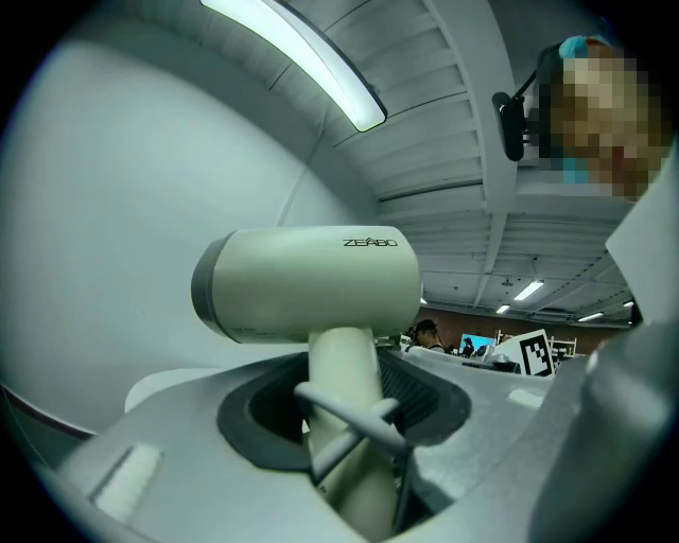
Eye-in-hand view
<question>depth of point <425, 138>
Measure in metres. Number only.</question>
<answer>0.906</answer>
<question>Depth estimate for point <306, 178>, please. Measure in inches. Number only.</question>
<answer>41.0</answer>
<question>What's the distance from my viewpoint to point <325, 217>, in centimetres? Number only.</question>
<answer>119.2</answer>
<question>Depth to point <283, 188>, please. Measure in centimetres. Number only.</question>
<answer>92.9</answer>
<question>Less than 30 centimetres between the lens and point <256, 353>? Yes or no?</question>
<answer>No.</answer>
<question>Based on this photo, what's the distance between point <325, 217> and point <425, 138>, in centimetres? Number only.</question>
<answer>99.8</answer>
